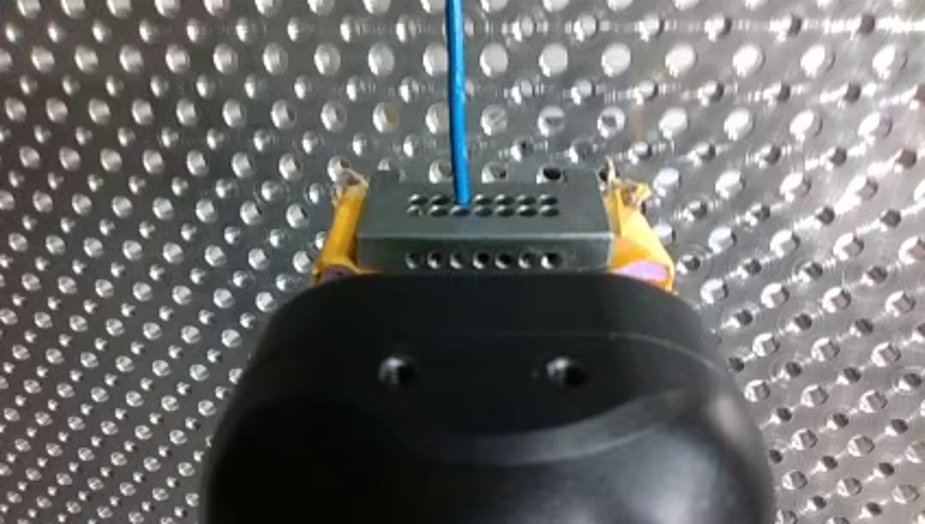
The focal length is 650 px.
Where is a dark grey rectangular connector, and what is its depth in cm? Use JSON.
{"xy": [531, 225], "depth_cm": 11.1}
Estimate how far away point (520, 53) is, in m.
0.219
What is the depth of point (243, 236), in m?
0.272
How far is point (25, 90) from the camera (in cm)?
26.6
